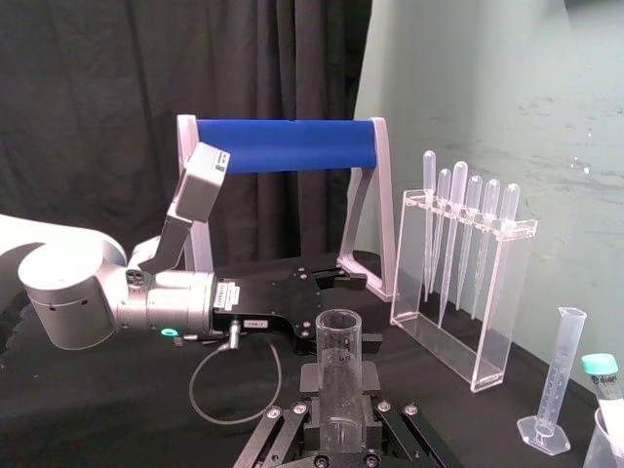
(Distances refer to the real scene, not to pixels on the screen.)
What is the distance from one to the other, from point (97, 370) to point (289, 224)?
695 millimetres

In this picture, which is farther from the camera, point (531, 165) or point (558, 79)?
point (531, 165)

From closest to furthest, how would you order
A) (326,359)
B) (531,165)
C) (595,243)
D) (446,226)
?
(326,359) < (446,226) < (595,243) < (531,165)

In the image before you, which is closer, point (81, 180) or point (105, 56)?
point (105, 56)

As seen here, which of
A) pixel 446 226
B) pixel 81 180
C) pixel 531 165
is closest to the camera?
pixel 446 226

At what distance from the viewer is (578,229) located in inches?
27.22

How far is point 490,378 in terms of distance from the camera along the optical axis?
425 millimetres

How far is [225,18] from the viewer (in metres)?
1.012

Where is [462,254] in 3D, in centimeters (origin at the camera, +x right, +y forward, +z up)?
(16.9, 44.0, -1.7)

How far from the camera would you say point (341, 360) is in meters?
0.145

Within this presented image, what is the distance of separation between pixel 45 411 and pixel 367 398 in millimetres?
388

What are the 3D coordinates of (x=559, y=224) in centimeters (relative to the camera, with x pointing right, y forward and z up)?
(46.3, 72.4, 2.9)

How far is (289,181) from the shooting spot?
104.4 centimetres

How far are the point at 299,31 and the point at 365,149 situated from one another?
0.406m

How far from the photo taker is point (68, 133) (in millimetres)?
1039

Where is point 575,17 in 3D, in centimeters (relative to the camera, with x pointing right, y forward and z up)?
(44.9, 65.8, 38.6)

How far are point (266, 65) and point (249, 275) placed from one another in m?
0.565

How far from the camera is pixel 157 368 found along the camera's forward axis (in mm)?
449

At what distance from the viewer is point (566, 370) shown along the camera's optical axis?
33.3 cm

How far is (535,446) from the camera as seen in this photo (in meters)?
0.350

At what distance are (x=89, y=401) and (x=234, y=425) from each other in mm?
160

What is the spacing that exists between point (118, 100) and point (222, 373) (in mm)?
911

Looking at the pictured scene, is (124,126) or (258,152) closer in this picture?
(258,152)
